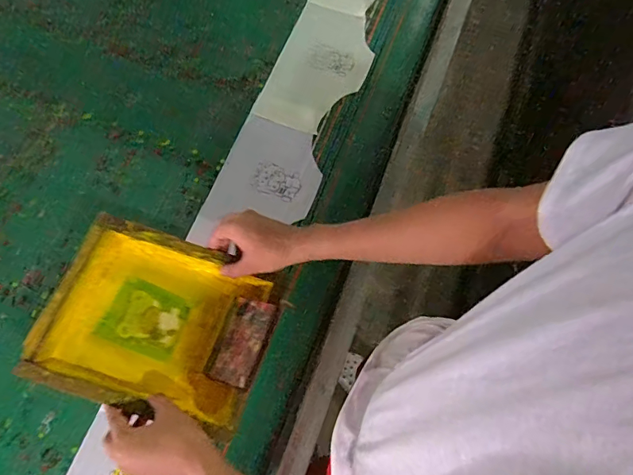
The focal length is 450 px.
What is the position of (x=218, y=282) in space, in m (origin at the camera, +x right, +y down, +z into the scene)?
(-0.150, 0.069, 0.682)

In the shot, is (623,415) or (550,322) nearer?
(623,415)

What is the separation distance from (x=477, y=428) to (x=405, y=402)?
0.329 ft

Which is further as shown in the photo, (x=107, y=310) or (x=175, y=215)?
(x=175, y=215)

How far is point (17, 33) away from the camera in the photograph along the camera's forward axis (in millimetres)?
832

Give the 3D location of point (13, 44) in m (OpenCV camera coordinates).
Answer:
(-0.568, -0.360, 0.837)

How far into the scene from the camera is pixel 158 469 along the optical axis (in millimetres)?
495

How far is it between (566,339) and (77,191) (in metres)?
0.797

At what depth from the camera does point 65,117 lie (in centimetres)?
84.2

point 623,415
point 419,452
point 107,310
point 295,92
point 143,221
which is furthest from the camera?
point 295,92

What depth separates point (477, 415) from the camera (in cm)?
31.0

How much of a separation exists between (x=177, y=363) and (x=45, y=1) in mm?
694

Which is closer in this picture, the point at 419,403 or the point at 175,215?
the point at 419,403

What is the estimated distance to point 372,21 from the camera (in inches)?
38.56

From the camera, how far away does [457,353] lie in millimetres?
363

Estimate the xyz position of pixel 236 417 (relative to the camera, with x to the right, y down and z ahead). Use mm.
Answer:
(-107, 240, 591)

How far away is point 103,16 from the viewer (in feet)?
2.662

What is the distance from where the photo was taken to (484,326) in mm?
352

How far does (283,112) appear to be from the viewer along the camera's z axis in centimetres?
88.0

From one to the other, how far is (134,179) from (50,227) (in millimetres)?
166

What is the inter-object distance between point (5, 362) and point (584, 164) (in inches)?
33.18

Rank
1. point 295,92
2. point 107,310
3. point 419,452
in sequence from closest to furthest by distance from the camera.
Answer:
point 419,452 → point 107,310 → point 295,92

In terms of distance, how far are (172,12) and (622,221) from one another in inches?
31.37
